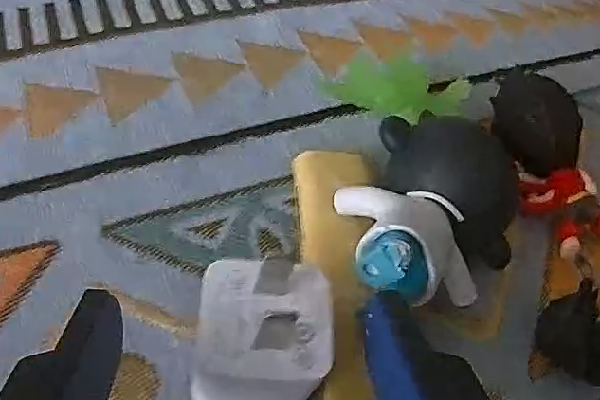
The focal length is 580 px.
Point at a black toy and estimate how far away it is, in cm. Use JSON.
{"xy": [590, 335], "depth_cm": 13.2}
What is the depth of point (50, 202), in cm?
15.9
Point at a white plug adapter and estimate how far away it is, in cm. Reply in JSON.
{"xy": [264, 345], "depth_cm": 11.1}
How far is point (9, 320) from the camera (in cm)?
13.5
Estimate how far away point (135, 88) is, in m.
0.192
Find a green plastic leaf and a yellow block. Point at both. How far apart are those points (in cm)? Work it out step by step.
Green plastic leaf: pixel (388, 83), depth ≈ 19.1 cm
Yellow block: pixel (326, 222), depth ≈ 15.4 cm
Gap across the image ≈ 5.0 cm
Depth gap = 19.1 − 15.4 = 3.7 cm
Straight-line distance = √(gap across the image² + depth gap²) = √(5.0² + 3.7²) = 6.2 cm
